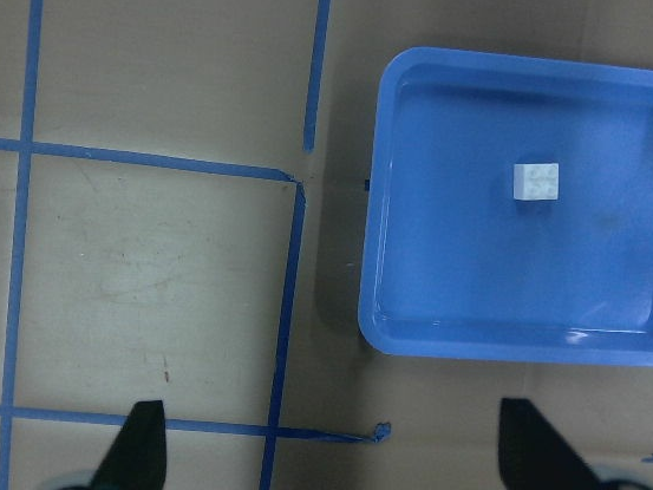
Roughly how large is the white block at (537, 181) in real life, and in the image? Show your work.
True size ≈ 3.6 cm
Endpoints: (514, 181), (557, 181)
Apparent size = 557 − 514 = 43 px
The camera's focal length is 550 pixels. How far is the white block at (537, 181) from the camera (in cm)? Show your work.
Depth = focal length × true size ÷ apparent size = 550 × 3.6 ÷ 43 = 46.0 cm
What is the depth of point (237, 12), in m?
0.453
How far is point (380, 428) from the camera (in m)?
0.504
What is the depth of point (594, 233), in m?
0.495
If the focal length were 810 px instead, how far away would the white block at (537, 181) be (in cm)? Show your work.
Depth = focal length × true size ÷ apparent size = 810 × 3.6 ÷ 43 = 67.8 cm
